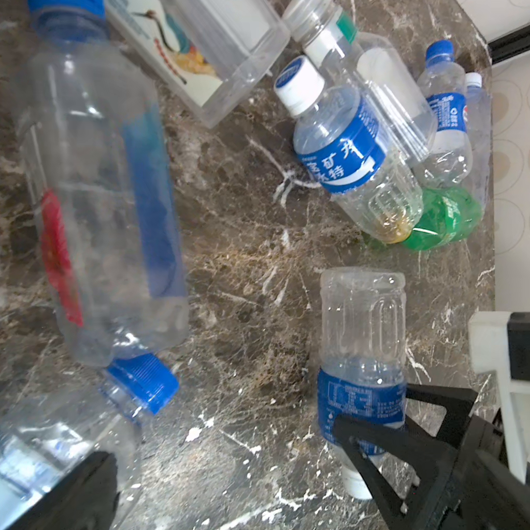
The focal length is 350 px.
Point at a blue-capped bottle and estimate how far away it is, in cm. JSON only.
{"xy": [342, 143], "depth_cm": 24.8}
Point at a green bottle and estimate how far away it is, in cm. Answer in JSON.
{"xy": [453, 211], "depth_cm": 36.4}
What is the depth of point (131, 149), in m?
0.148
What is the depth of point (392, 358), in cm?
24.7
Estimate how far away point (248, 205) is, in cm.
25.7
